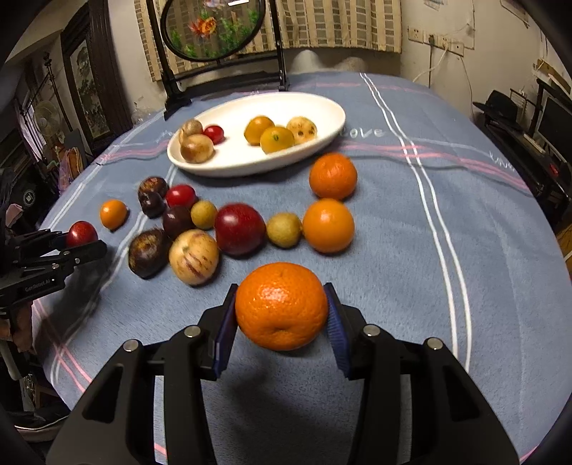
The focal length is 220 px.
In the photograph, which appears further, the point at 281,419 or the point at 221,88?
the point at 221,88

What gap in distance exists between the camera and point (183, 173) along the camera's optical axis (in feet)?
0.84

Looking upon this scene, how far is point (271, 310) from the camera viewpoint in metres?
0.09

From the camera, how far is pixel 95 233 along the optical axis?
172mm

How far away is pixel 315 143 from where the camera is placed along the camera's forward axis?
0.686 feet

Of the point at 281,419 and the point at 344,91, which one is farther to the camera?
the point at 344,91

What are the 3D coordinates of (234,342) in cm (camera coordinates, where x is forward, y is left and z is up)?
(12.6, 3.1, -6.9)

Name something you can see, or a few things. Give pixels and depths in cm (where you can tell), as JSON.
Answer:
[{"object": "table", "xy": [464, 250], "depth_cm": 13.8}, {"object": "dozen fruits", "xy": [235, 229], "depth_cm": 15.1}, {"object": "mandarin", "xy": [282, 304], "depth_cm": 9.0}, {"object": "stand", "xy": [214, 32]}]

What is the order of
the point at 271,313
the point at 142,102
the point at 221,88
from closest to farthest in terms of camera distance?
the point at 271,313
the point at 221,88
the point at 142,102

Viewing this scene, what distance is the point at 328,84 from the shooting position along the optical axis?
45.2cm

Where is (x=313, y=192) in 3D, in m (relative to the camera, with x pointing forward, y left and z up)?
(0.209, -0.029, 0.040)

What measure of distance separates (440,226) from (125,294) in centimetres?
28.8

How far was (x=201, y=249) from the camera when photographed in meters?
0.15

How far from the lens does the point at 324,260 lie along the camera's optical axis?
15.7 cm

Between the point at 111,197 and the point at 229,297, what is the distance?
315mm

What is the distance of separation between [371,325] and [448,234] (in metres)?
0.14

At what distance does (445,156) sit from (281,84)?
1.359ft

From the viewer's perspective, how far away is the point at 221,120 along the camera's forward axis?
1.136ft
